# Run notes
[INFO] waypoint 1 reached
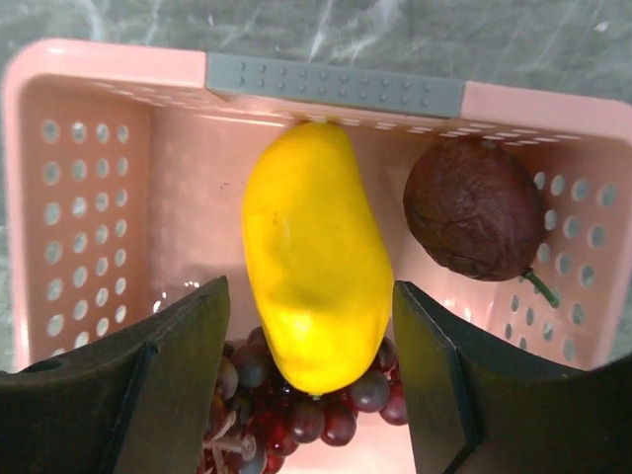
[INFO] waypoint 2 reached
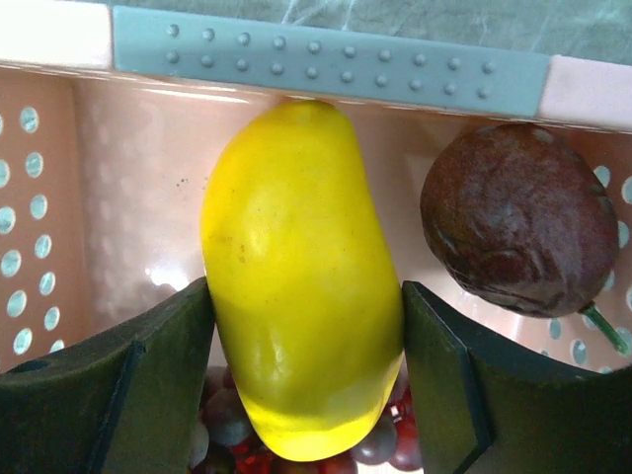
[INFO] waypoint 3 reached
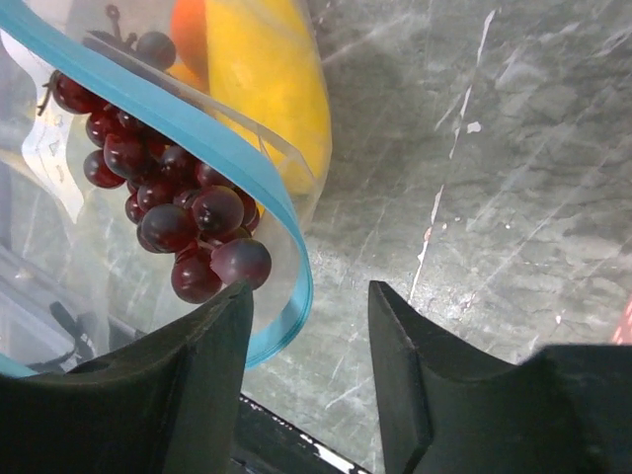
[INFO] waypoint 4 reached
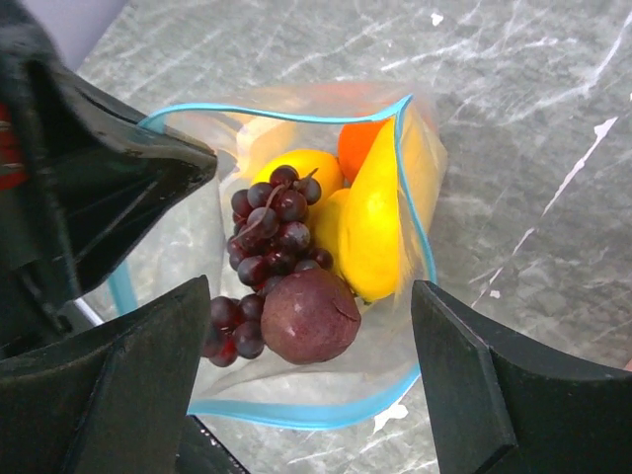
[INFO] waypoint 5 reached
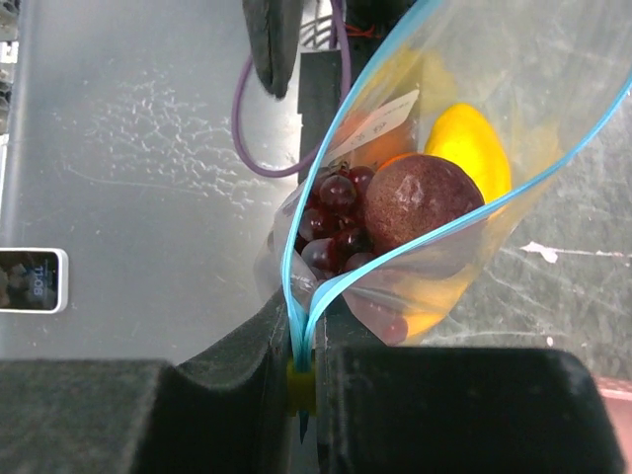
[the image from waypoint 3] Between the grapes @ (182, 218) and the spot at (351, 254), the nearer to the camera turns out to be the grapes @ (182, 218).
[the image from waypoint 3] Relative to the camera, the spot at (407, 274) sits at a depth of 27.9 cm.
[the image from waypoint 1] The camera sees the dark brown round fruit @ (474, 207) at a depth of 16.4 cm.
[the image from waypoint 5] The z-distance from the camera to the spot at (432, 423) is 3.0 cm.
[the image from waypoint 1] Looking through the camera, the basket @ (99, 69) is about 13.3 cm away.
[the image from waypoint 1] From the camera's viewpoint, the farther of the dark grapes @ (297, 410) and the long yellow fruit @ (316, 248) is the dark grapes.
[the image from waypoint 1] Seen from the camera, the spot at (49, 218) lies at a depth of 15.9 cm.
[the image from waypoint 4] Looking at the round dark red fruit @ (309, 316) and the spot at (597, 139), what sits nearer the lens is the round dark red fruit @ (309, 316).
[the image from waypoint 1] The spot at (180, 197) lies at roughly 22.4 cm from the camera.
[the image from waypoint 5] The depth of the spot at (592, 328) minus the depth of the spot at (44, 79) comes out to -15.7 cm.
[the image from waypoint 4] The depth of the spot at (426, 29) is 39.9 cm.
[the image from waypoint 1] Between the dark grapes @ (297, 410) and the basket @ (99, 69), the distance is 16.0 cm.
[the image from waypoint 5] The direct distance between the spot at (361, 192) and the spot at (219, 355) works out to 13.2 cm.
